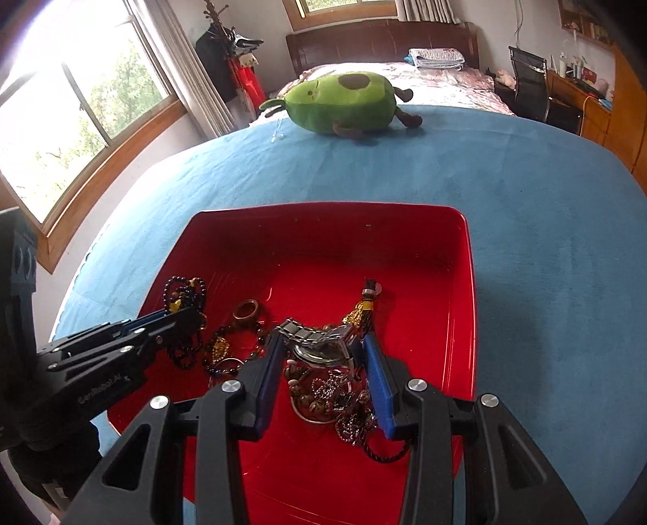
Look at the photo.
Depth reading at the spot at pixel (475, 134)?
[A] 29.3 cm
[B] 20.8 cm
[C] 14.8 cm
[A]
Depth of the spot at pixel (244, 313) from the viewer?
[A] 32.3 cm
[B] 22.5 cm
[B]
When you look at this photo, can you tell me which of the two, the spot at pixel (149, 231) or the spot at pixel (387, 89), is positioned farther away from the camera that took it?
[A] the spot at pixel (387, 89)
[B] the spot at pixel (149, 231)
[B]
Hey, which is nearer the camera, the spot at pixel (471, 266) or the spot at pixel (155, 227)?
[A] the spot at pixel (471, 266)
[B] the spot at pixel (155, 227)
[A]
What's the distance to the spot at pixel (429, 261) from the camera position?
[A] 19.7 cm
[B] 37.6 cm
[A]
